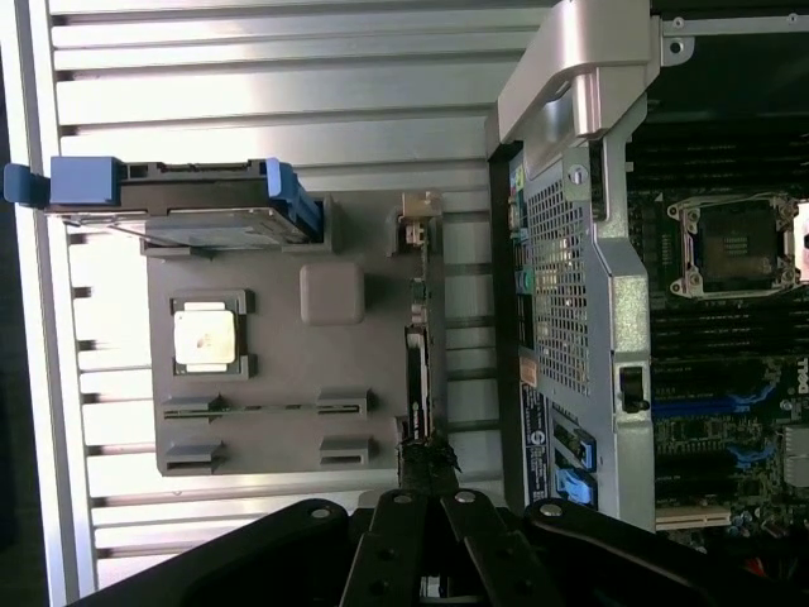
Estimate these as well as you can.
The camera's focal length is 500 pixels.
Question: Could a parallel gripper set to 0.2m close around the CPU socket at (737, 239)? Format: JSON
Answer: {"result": true}

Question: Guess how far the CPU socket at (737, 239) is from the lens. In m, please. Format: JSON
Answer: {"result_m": 0.361}

